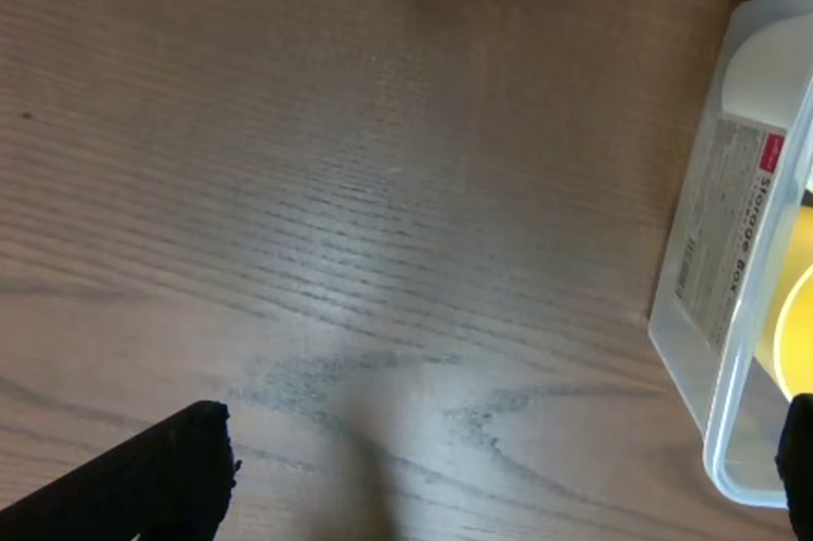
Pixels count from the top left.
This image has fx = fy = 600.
### Let me know the depth of the container near (710, 344).
Approximately 21.2 cm.

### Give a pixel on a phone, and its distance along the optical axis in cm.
I don't see any phone in this image.

